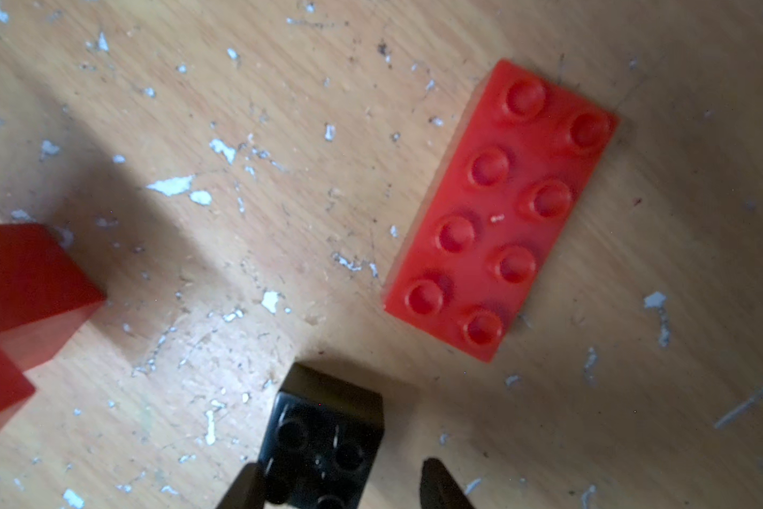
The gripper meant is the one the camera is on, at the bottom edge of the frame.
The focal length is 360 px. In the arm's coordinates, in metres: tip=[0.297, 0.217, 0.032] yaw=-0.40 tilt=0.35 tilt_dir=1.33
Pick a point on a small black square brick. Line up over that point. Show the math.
Small black square brick: at (325, 447)
Going straight down, the gripper lands at: (335, 477)
Gap right in the image ≈ -0.003 m
Gap up in the image ≈ 0.007 m
Image right, in the arm's axes = (cos(yaw), sin(yaw)) = (cos(-0.40), sin(-0.40)) = (0.921, -0.389)
Image up, in the arm's axes = (-sin(yaw), cos(yaw)) = (0.389, 0.921)
Move = gap right × image right + gap up × image up = -0.003 × (0.921, -0.389) + 0.007 × (0.389, 0.921) = (0.000, 0.008) m
Target = tip + move = (0.297, 0.217) + (0.000, 0.008) = (0.297, 0.225) m
Distance to move = √(0.000² + 0.008²) = 0.008 m
Lined up already (within 0.02 m)? 0.008 < 0.02, so yes
